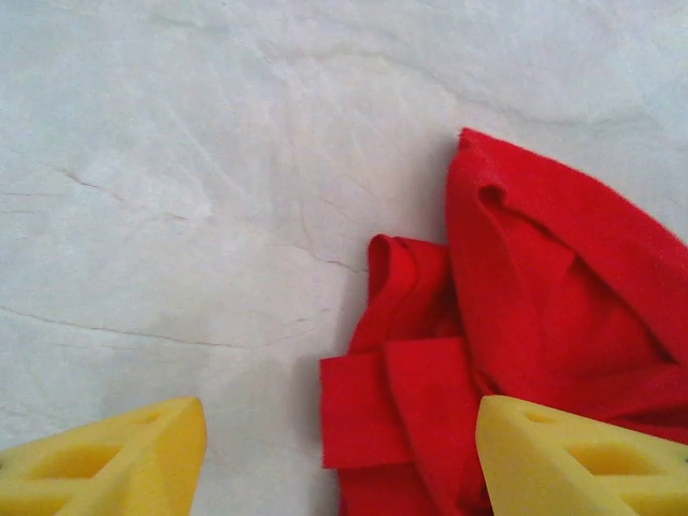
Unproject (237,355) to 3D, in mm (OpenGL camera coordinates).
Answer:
(-41, -39, -171)

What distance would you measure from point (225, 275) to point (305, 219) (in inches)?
1.73

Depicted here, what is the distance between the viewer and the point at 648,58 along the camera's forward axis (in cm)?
31.0

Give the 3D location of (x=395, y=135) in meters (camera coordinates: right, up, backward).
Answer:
(0.029, 0.063, -0.217)

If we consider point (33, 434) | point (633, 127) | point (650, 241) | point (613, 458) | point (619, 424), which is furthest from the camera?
point (633, 127)

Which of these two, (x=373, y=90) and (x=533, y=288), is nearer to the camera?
(x=533, y=288)

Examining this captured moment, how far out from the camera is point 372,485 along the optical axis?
0.531 feet

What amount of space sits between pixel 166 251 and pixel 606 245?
0.667ft

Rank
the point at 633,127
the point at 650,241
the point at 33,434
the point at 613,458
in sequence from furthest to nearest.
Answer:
the point at 633,127 → the point at 650,241 → the point at 33,434 → the point at 613,458

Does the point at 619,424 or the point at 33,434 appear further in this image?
the point at 619,424

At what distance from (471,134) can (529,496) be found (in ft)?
0.58

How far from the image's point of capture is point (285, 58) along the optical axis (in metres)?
0.20

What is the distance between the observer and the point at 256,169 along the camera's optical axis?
187 mm

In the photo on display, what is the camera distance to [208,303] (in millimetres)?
170

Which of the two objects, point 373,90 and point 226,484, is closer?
point 226,484

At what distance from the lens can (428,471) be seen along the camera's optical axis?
0.498ft

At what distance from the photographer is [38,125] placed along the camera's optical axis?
0.523ft

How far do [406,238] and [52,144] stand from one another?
0.15 m

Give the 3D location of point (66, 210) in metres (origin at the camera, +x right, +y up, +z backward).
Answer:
(-0.102, 0.019, -0.158)

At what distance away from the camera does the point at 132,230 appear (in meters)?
0.17

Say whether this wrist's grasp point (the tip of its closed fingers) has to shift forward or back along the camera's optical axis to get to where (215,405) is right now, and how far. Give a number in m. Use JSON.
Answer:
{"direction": "forward", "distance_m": 0.071}

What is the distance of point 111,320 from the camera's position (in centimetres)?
15.7

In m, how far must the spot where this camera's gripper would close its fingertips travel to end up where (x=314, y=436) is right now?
0.09

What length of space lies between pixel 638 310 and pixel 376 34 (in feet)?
0.63

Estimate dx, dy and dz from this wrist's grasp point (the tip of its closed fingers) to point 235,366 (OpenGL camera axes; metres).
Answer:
(-0.042, -0.008, -0.077)

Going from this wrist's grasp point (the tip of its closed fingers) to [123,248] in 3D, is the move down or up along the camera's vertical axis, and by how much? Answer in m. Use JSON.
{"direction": "up", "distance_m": 0.039}

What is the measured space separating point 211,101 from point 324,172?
2.31 inches
